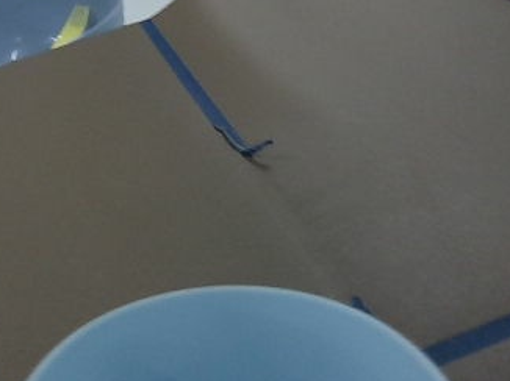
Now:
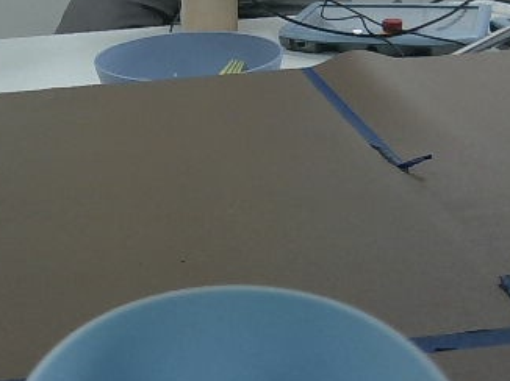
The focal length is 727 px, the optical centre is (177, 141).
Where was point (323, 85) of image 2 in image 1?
[164, 45]
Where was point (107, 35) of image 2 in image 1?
out of view
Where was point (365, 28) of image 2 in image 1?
out of view
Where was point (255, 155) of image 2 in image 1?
[97, 167]
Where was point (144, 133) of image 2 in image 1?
out of view
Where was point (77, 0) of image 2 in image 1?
out of view
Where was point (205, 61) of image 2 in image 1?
[48, 15]
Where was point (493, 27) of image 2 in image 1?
out of view
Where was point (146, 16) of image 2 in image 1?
out of view
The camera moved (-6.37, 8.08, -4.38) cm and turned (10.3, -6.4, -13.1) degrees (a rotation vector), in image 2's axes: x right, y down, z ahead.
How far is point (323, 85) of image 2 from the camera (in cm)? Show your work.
Match in image 1: (164, 45)
Lens distortion: small
With the camera's turn undone = (164, 45) rotated by (-10.3, 6.4, 13.1) degrees = (252, 184)
Parallax in y = 184 − 85 = 99 px
Pixels from centre = 184 − 141 = 43 px
Depth = (focal length × move down − pixels from centre × move ahead) / parallax = (727 × 8.08 − 43 × (-4.38)) / 99 = (5874.16 − (-188.34)) / 99 = 6062.5 / 99 = 61.2 cm
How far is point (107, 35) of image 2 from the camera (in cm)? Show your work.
Match in image 1: out of view, so can't triangulate
Depth ≈ 128.4 cm
